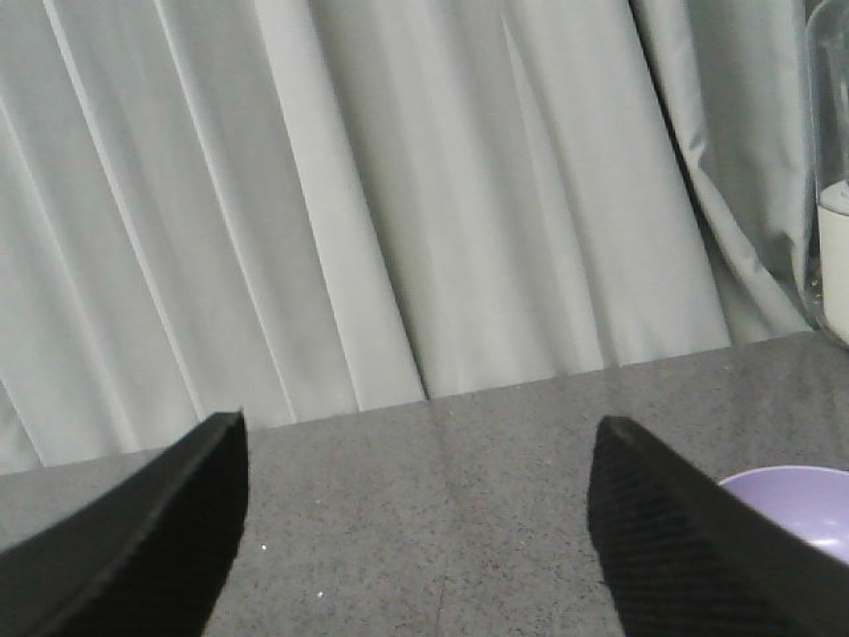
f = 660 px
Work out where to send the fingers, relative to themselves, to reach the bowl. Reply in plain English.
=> Head 0.265 m right, 0.223 m down and 0.272 m forward.
